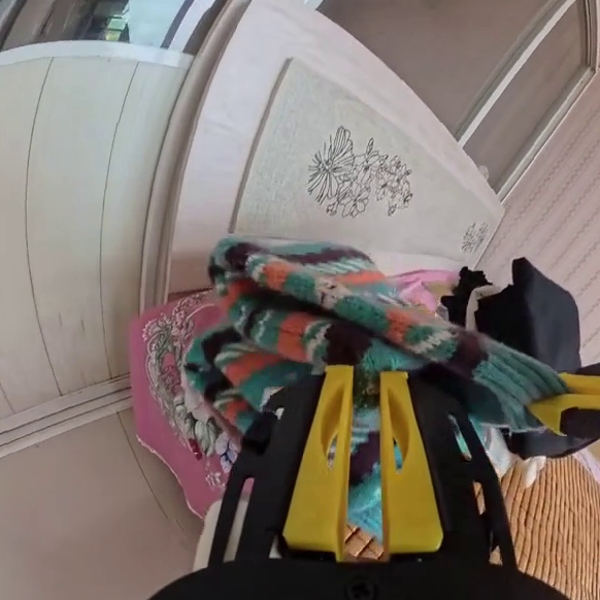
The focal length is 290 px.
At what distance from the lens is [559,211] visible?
1.37 m

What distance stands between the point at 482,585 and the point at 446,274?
5.489ft

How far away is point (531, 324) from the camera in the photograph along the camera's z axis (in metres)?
0.37

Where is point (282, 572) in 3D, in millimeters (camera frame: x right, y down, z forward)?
(-7, 52, 41)

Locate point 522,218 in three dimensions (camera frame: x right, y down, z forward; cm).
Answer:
(146.3, -65.5, 158.7)

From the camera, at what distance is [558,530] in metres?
0.38

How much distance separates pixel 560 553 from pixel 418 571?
0.88 metres

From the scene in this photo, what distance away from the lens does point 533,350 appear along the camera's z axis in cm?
35.7

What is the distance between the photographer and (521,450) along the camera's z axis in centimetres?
33.4

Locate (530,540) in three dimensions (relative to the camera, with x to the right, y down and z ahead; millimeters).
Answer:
(506, 539, 353)

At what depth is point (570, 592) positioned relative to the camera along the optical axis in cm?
22.2

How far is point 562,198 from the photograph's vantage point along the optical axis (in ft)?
4.39

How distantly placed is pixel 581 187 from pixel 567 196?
0.12 meters

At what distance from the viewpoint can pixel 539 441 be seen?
32.1 cm

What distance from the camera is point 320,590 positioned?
0.04 m
